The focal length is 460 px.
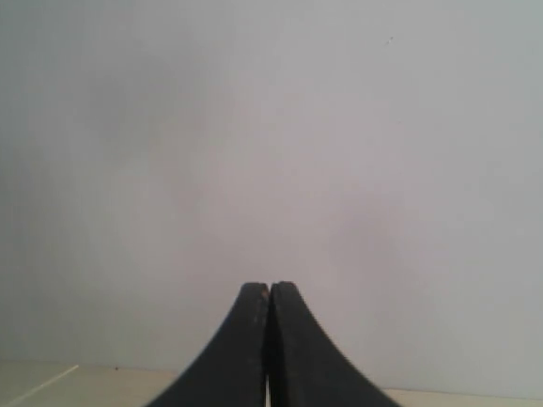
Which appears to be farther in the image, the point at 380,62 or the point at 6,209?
the point at 6,209

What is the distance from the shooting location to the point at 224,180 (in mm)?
739

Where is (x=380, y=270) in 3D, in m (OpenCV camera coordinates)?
(0.162, 0.099, 0.699)

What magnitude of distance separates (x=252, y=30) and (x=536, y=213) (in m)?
0.457

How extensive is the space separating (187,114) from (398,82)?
0.324 meters

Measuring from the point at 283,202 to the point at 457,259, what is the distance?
0.857 feet

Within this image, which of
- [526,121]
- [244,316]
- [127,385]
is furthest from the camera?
[127,385]

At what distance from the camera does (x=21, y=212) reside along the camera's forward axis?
2.905 feet

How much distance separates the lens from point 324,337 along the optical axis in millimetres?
88

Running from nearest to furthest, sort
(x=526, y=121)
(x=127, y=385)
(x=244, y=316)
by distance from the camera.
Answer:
(x=244, y=316), (x=526, y=121), (x=127, y=385)

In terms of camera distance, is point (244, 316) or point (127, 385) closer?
point (244, 316)

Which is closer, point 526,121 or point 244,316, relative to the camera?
point 244,316

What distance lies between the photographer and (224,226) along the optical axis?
2.487 feet

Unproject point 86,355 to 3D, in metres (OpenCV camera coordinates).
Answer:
(-0.358, 0.295, 0.914)

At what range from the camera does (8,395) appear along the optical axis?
32.69 inches

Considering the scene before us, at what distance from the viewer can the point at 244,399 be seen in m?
0.069

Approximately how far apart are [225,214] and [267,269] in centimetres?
11.1

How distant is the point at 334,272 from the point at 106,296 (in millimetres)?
434

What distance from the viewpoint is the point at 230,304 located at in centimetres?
78.8

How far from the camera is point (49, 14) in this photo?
0.761 m

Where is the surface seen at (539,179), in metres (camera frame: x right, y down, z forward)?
(0.339, -0.031, 0.594)

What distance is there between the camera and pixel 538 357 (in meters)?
0.646

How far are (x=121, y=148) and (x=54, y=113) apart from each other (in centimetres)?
14.2
